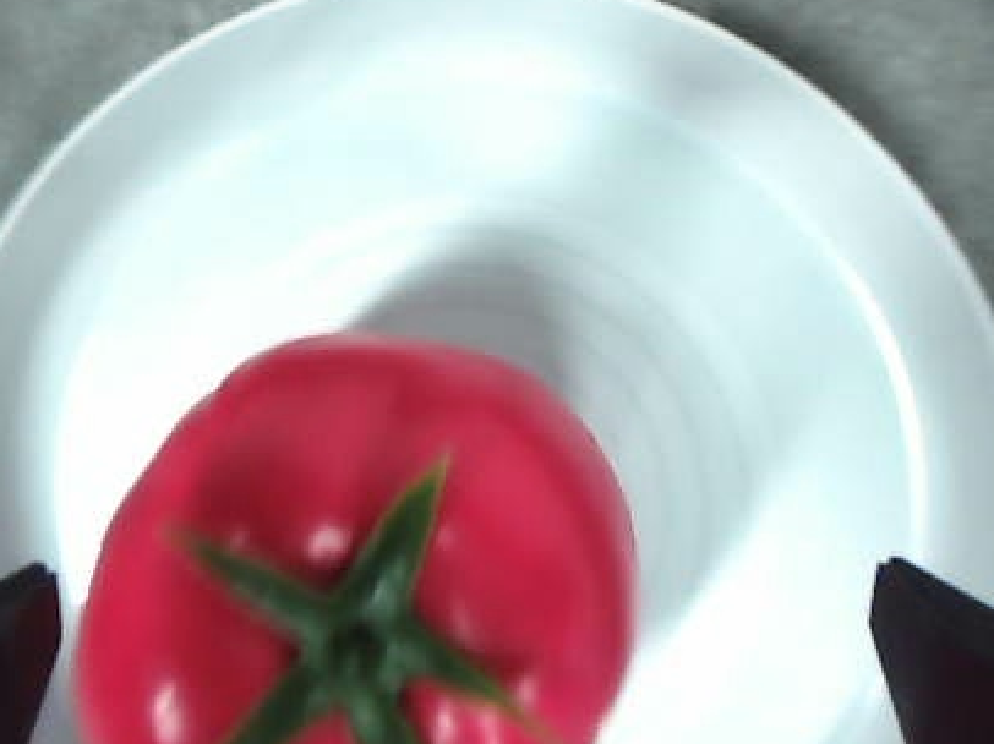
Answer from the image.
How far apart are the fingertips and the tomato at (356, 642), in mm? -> around 14mm
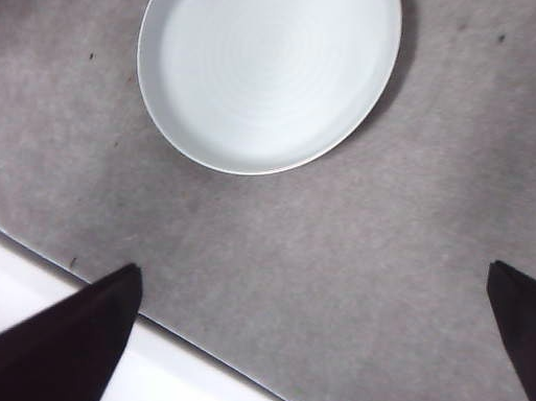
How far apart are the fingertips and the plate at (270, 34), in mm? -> around 239mm
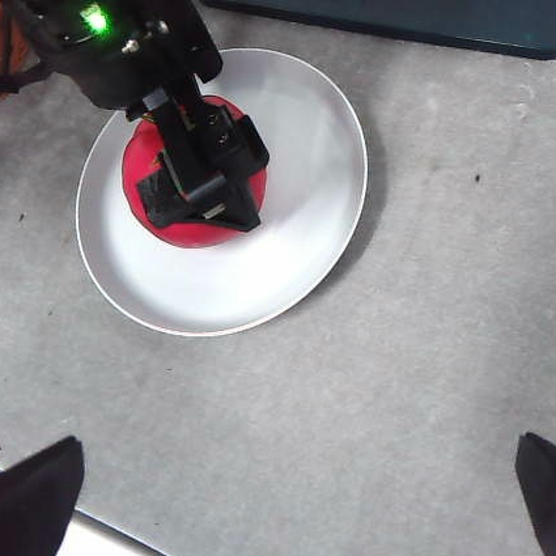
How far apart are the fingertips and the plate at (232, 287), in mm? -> around 233mm
